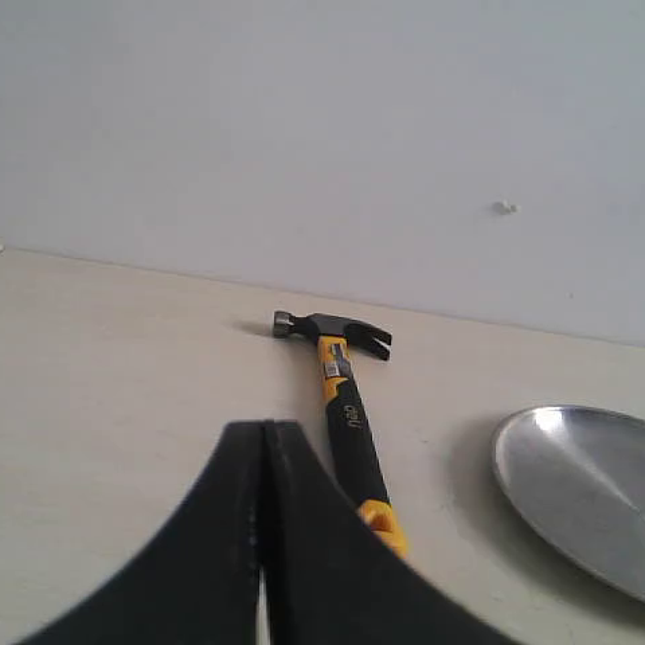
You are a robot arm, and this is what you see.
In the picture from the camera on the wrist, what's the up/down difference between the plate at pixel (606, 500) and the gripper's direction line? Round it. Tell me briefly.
Looks like 22 cm down.

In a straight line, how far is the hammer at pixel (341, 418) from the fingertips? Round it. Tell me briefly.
Something like 35 cm.

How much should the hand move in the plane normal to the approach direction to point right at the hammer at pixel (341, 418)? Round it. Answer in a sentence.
The alignment correction needed for the hammer at pixel (341, 418) in the gripper's own frame is 6 cm right and 17 cm down.

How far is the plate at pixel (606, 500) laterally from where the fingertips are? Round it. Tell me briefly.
Around 23 cm right.

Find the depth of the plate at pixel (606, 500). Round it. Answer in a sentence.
The plate at pixel (606, 500) sits about 45 cm away.

